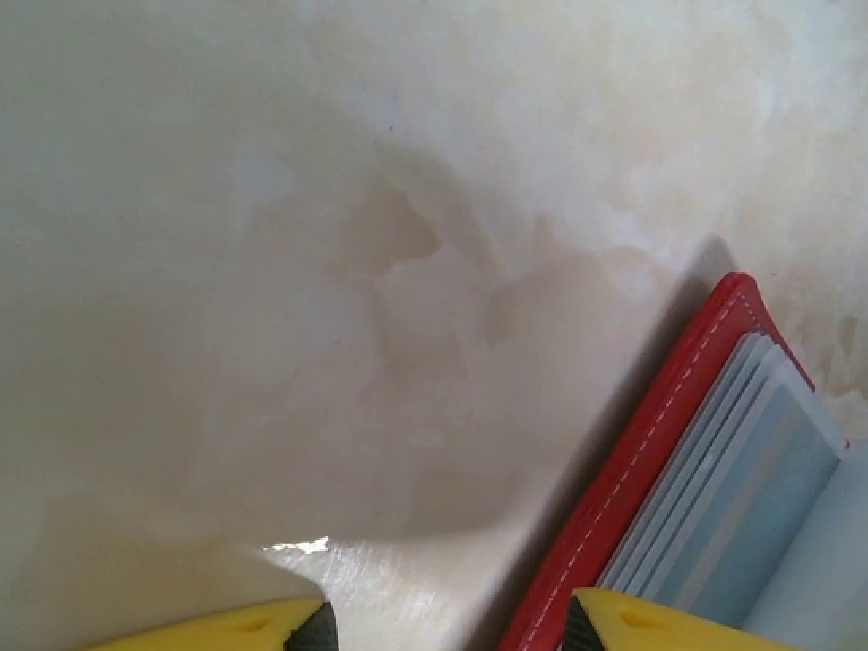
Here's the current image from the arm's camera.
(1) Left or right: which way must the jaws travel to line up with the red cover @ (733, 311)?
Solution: right
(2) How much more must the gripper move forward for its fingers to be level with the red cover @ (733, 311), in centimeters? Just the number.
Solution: 3.6
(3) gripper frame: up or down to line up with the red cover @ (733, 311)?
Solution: up
